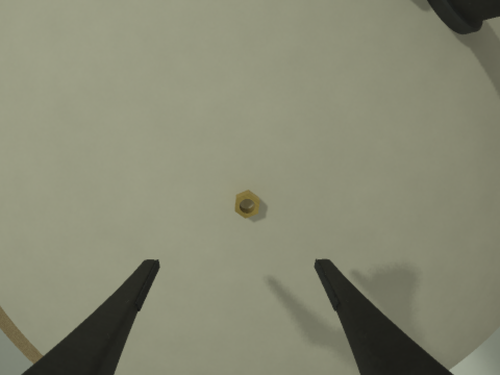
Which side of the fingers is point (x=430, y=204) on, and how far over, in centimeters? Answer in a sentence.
Seen from the wrist camera, point (x=430, y=204) is offset from the fingertips by 18.2 centimetres to the right.
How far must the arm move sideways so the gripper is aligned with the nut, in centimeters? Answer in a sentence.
Seen from the wrist camera, the nut is offset from the fingertips by 0.7 centimetres to the right.
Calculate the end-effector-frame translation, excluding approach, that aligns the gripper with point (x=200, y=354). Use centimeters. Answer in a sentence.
The lateral and vertical move bringing the gripper in line with point (x=200, y=354) is 4.1 centimetres to the left and 19.2 centimetres down.
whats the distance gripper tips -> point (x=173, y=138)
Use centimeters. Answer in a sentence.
The Euclidean distance from the gripper fingertips to point (x=173, y=138) is 10.0 centimetres.
